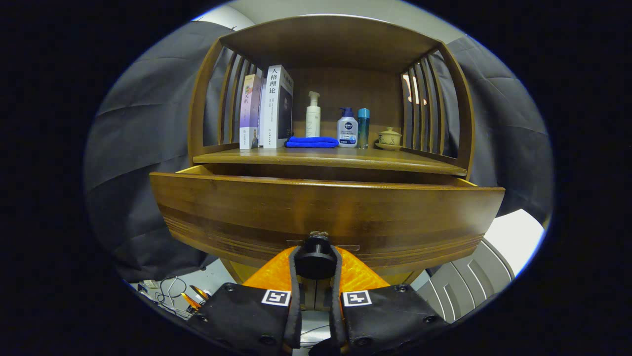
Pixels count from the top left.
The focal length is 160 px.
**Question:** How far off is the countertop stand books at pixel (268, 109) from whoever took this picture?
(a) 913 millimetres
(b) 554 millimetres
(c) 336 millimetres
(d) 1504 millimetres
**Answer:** c

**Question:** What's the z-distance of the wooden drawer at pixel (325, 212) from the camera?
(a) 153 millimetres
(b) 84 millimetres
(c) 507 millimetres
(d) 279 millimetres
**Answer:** a

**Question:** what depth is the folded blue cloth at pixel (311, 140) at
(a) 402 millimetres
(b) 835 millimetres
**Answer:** a

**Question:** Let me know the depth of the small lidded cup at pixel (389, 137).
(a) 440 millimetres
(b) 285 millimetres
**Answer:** a

